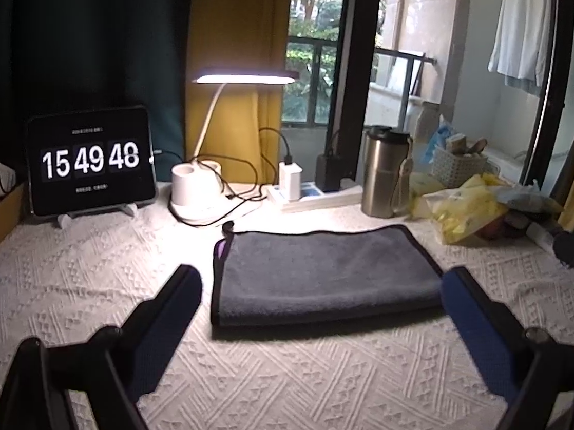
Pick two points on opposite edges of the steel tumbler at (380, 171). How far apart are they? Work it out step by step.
True span ≈ 8.1 cm
Edge pixels: (364, 170), (409, 174)
Span in pixels = √((409 − 364)² + (174 − 170)²) = 45 px
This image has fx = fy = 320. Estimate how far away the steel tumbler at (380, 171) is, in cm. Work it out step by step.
Distance = focal length × true span / span in pixels = 320 × 8.1 / 45 = 57.6 cm
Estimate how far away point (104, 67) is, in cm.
45.4
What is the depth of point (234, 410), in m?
0.22
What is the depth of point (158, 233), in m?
0.44
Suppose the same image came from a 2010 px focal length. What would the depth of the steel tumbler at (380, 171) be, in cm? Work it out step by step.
Distance = focal length × true span / span in pixels = 2010 × 8.1 / 45 = 361.8 cm
